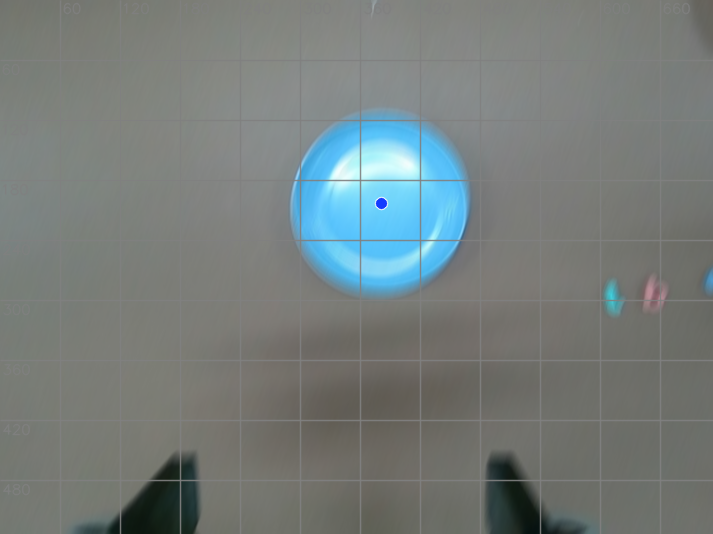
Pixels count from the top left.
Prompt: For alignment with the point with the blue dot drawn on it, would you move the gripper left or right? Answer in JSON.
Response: {"value": "right"}

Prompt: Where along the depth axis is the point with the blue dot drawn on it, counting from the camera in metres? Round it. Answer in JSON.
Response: {"value_m": 0.57}

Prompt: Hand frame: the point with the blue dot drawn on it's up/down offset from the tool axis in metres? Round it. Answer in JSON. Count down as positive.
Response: {"down_m": -0.12}

